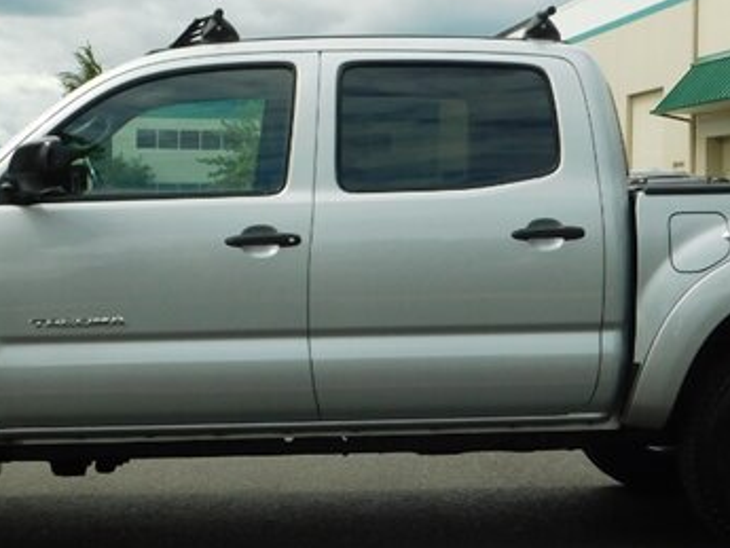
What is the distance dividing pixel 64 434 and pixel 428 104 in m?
1.89

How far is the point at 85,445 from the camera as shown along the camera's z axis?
664 centimetres

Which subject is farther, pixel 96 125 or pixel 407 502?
pixel 407 502

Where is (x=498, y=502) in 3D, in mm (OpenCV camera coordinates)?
(632, 1084, 8414)

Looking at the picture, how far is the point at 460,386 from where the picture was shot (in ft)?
21.9

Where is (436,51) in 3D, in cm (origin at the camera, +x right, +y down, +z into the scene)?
(28, -88, 697)

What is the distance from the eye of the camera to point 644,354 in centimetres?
672

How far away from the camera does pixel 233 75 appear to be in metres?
6.84

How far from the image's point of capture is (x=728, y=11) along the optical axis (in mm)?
41579

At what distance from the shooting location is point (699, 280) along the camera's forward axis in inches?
264

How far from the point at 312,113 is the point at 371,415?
1.18m

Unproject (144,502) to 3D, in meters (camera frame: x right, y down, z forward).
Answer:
(-1.05, 1.09, 8.41)

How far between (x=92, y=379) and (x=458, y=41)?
198 centimetres

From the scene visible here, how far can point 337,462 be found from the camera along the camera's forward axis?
9.65 metres

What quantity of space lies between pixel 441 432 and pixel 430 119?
3.97ft

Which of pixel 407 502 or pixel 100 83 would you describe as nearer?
pixel 100 83

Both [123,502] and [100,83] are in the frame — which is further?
[123,502]

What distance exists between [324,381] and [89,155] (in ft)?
4.09

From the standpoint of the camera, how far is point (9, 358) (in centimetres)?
653

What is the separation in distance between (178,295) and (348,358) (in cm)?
67

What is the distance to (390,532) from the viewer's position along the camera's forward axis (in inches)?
301
